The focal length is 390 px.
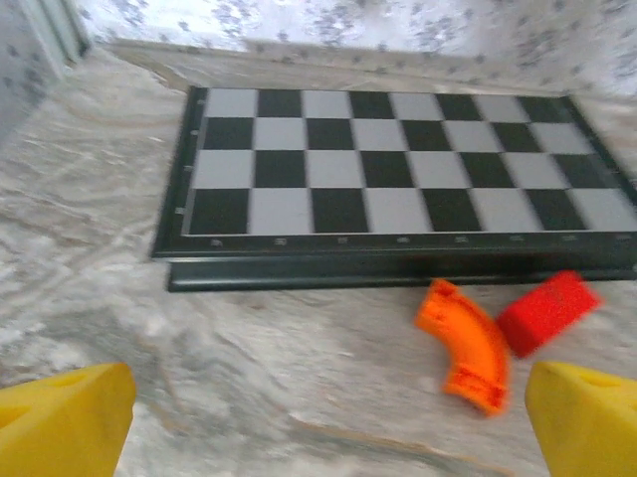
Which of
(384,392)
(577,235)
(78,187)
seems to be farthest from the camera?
(78,187)

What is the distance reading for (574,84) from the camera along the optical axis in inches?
18.35

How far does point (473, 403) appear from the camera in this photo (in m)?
0.234

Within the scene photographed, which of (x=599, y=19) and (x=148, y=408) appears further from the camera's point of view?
(x=599, y=19)

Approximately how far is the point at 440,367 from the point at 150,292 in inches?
7.75

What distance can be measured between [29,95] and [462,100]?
45.9cm

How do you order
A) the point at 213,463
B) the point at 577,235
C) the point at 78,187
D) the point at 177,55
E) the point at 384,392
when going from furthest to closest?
1. the point at 177,55
2. the point at 78,187
3. the point at 577,235
4. the point at 384,392
5. the point at 213,463

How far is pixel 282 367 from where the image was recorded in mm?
240

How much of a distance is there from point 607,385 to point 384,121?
0.281 metres

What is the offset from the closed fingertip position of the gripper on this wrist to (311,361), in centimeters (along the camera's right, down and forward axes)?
(-0.9, 4.1, 15.1)

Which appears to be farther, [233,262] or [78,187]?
[78,187]

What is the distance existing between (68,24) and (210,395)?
46.4 centimetres

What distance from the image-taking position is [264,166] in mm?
285

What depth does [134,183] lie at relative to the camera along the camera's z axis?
0.321 meters

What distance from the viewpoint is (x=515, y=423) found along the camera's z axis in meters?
0.230

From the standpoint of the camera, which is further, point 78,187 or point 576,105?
point 576,105

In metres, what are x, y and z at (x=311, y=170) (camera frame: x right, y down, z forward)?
(-0.009, -0.050, 0.286)

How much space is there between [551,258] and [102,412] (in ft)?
0.910

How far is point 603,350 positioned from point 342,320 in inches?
7.02

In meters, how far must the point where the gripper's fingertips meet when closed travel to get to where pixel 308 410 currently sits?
0.149

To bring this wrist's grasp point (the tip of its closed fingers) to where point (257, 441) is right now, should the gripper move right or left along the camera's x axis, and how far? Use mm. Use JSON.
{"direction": "left", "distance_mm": 38}

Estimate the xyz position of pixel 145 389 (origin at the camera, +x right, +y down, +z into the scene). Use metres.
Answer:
(-0.104, 0.088, 0.227)

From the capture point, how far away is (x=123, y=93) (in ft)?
1.285

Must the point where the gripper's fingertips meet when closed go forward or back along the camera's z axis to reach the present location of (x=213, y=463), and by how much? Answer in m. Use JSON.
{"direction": "forward", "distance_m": 0.114}

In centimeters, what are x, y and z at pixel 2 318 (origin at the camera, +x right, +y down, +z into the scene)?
(-20.4, 5.1, 24.6)

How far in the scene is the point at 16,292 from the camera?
25.6cm

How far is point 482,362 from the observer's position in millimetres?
235
